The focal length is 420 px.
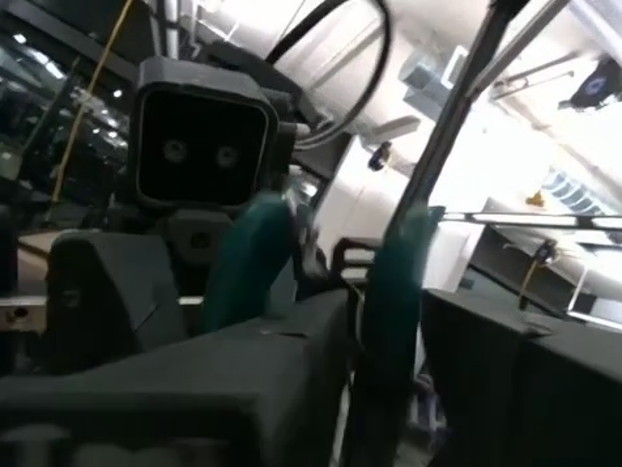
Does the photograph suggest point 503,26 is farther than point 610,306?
No

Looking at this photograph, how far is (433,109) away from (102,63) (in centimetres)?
325.2

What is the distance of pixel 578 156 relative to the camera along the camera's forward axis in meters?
3.277

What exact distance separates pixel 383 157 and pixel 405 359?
15.952ft

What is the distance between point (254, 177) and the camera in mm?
157

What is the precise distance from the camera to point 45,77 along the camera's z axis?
419.5 centimetres

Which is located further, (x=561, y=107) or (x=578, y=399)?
(x=561, y=107)

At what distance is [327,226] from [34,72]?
3.212m

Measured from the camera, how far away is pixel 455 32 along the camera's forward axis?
2901mm

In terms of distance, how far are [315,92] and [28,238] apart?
351.5cm

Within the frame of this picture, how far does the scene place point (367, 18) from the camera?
129.99 inches

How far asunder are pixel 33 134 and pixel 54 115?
9.85 inches

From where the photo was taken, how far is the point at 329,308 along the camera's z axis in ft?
0.264

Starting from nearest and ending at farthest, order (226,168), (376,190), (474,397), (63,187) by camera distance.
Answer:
(474,397) < (226,168) < (63,187) < (376,190)

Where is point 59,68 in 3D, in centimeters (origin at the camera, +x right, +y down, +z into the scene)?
(-238.9, -157.2, 423.1)

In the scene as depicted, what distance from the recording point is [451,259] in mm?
4291

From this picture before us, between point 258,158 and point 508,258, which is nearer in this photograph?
point 258,158

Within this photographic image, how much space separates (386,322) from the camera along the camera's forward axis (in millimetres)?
89

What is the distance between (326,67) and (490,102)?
173.8 cm

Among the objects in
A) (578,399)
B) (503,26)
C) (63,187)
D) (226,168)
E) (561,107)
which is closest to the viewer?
(578,399)

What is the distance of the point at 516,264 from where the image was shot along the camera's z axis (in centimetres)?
530.0

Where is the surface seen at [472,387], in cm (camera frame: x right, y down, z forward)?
(2.8, 2.6, 7.0)

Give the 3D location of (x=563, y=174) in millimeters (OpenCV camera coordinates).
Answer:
(2057, -479, 3268)
